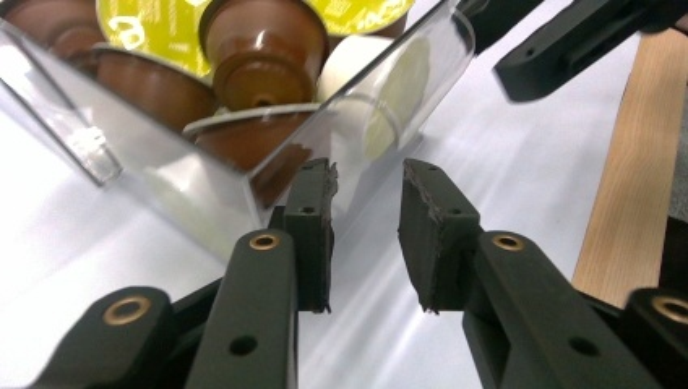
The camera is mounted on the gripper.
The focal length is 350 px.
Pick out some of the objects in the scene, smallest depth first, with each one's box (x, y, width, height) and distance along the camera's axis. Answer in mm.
1. brown coffee capsule: [185, 104, 133, 103], 105 mm
2. brown coffee capsule: [200, 0, 129, 110], 122 mm
3. brown coffee capsule: [92, 45, 127, 86], 131 mm
4. brown coffee capsule: [0, 0, 105, 58], 147 mm

